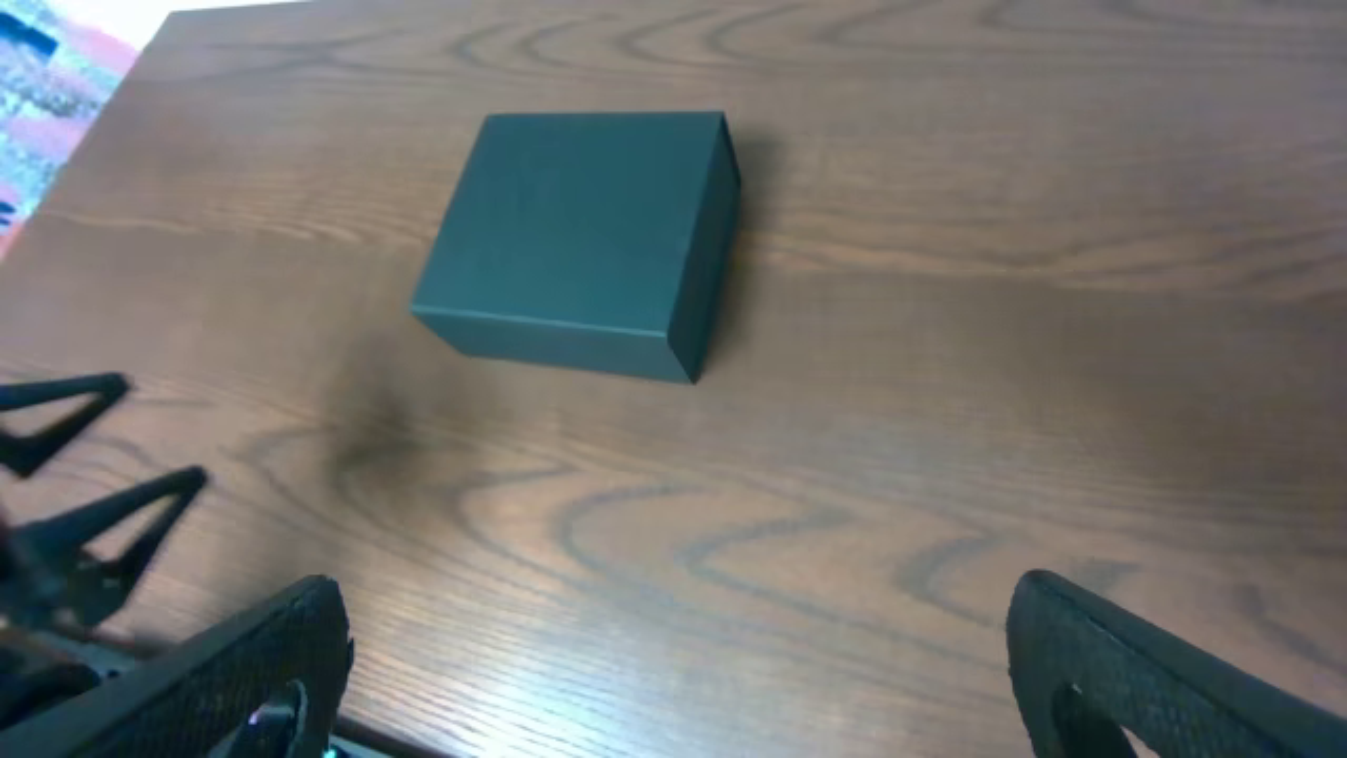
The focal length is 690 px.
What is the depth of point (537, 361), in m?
0.531
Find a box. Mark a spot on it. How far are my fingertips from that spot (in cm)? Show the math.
Where the fingertips would meet: at (665, 626), depth ≈ 9.5 cm
Box: at (573, 272), depth ≈ 46.7 cm
Forward = object depth - fingertip depth = 46.7 - 9.5 = 37.2 cm
Right of the fingertips ≈ -6.4 cm
Down from the fingertips ≈ -10.5 cm
Distance = √(forward² + right² + down²) = √(37.2² + (-6.4)² + (-10.5)²) = 39.2 cm
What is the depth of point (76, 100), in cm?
107.3
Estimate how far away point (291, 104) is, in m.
0.779
